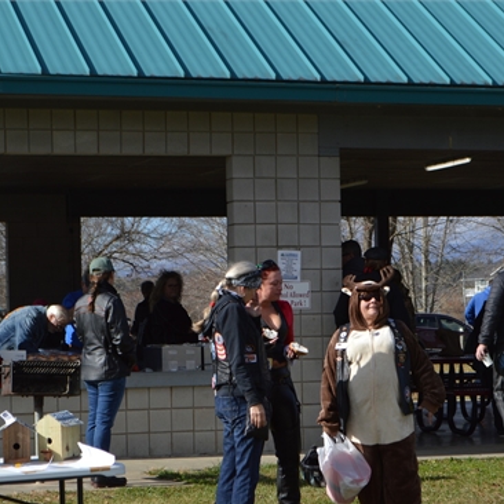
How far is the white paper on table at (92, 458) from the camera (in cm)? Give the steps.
Opposite edges: (77, 446), (115, 458)
Real size ≈ 20.9 cm
Size in the image = sqrt((115 - 77)^2 + (458 - 446)^2) = 40 px
Focal length ≈ 2020 px
Depth = focal length * real size / size in the image = 2020 * 20.9 / 40 = 1055.5 cm
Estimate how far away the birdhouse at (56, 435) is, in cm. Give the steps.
Opposite edges: (60, 410), (60, 460)
Real size ≈ 26.6 cm
Size in the image = 460 - 410 = 50 px
Depth = focal length * real size / size in the image = 2020 * 26.6 / 50 = 1074.6 cm
